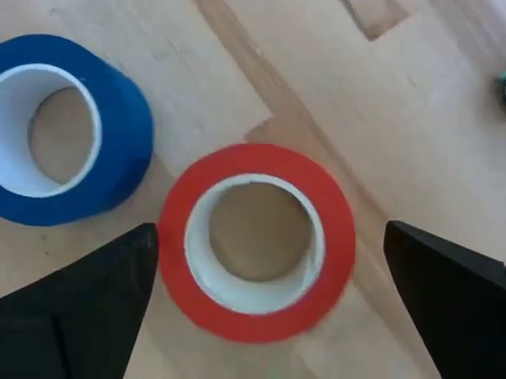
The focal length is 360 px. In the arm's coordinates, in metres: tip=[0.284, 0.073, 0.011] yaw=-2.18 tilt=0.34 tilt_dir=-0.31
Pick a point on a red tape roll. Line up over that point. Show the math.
Red tape roll: at (247, 312)
Where the gripper would land: (282, 229)
Error right in the image ~ -0.011 m
Error up in the image ~ -0.022 m
Image right, in the arm's axes = (cos(yaw), sin(yaw)) = (cos(-2.18), sin(-2.18)) = (-0.572, -0.820)
Image up, in the arm's axes = (-sin(yaw), cos(yaw)) = (0.820, -0.572)
Move = error right * image right + error up * image up = -0.011 * (-0.572, -0.820) + (-0.022) * (0.820, -0.572) = (-0.012, 0.022) m
New position = tip + move = (0.284, 0.073) + (-0.012, 0.022) = (0.272, 0.095) m
Length of the move = sqrt((-0.012)**2 + 0.022**2) = 0.025 m
Lined up to begin with (within 0.02 m)? 0.025 >= 0.02, so no
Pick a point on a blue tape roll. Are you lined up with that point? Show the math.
Blue tape roll: at (35, 64)
Where the gripper would land: (282, 229)
Error right in the image ~ -0.076 m
Error up in the image ~ 0.055 m
Image right, in the arm's axes = (cos(yaw), sin(yaw)) = (cos(-2.18), sin(-2.18)) = (-0.572, -0.820)
Image up, in the arm's axes = (-sin(yaw), cos(yaw)) = (0.820, -0.572)
Move = error right * image right + error up * image up = -0.076 * (-0.572, -0.820) + 0.055 * (0.820, -0.572) = (0.089, 0.031) m
New position = tip + move = (0.284, 0.073) + (0.089, 0.031) = (0.373, 0.104) m
Length of the move = sqrt(0.089**2 + 0.031**2) = 0.094 m
Lined up (within 0.02 m)? 0.094 >= 0.02, so no
